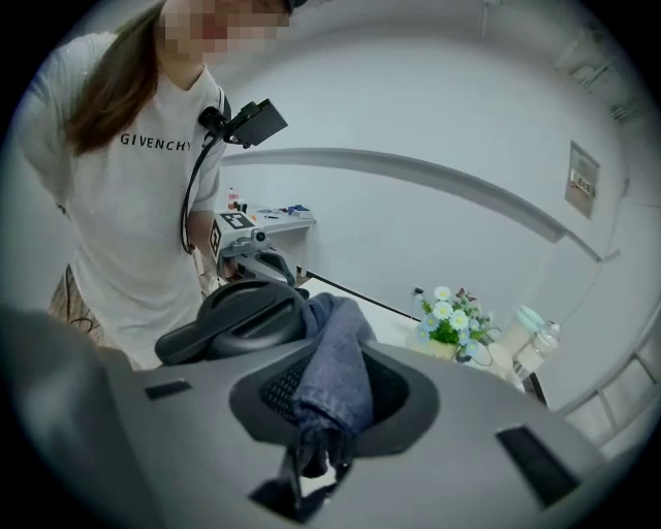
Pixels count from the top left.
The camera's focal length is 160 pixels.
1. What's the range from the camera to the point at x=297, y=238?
That's 194.3 cm.
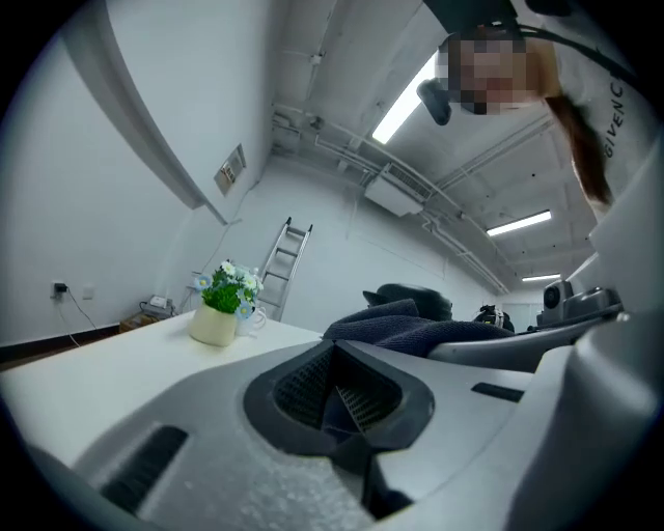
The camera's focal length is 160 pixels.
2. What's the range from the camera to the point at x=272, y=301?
That's 211.8 cm.
